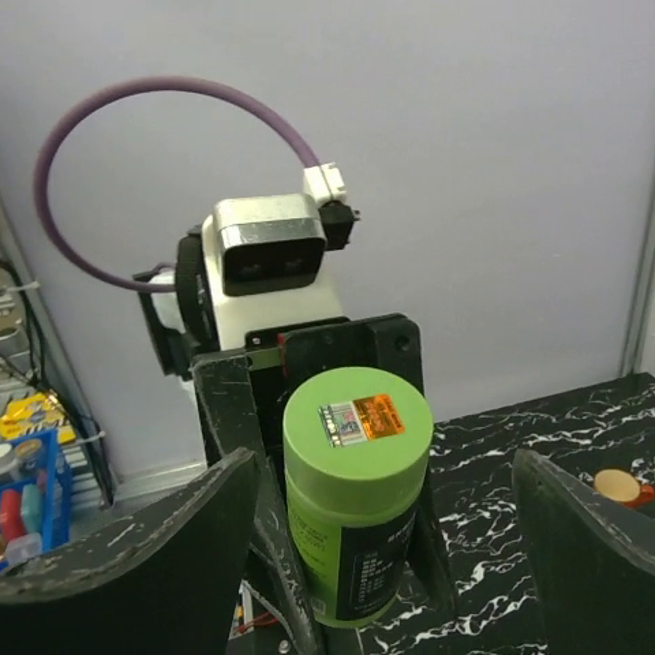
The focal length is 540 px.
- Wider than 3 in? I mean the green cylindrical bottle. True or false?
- false
